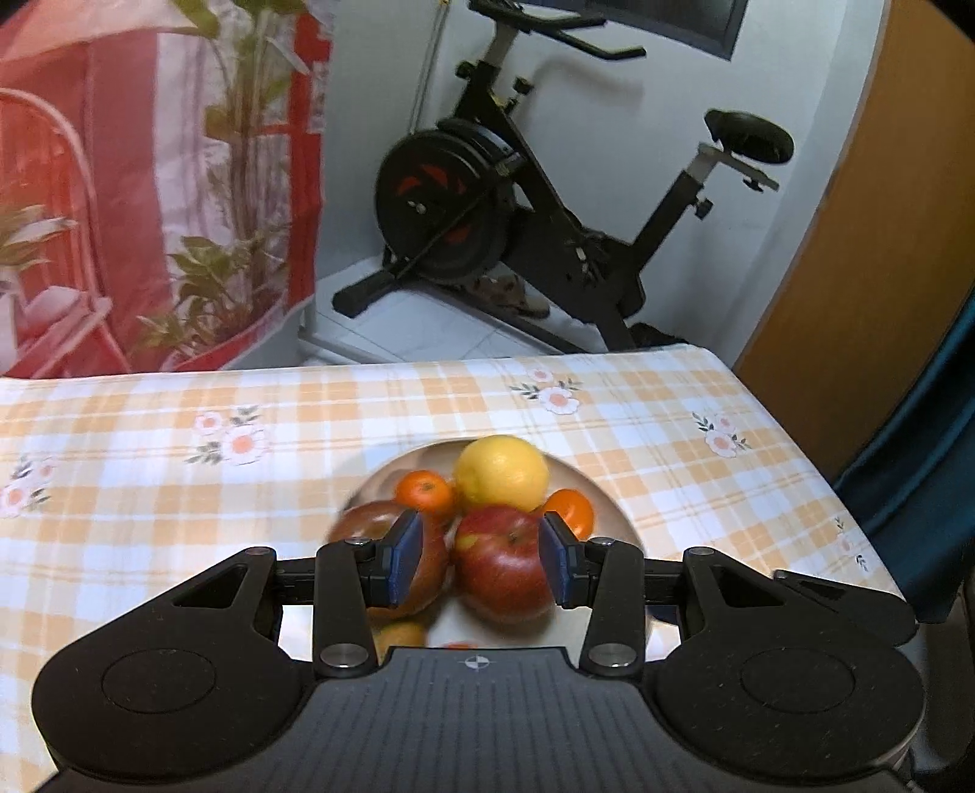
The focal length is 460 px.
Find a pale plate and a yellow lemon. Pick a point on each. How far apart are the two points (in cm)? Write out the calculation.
Pale plate: at (451, 623), depth: about 24.1 cm
Yellow lemon: at (499, 469), depth: about 26.4 cm
Gap across the image: about 9.2 cm
Depth gap = 26.4 - 24.1 = 2.3 cm
Total distance = sqrt(gap across the image^2 + depth gap^2) = sqrt(9.2^2 + 2.3^2) = 9.5 cm
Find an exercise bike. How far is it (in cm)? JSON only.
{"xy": [451, 218], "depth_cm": 117.7}
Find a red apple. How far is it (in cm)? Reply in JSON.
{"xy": [499, 576], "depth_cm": 21.2}
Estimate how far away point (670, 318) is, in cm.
131.5
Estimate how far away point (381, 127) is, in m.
1.209
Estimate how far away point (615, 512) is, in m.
0.293
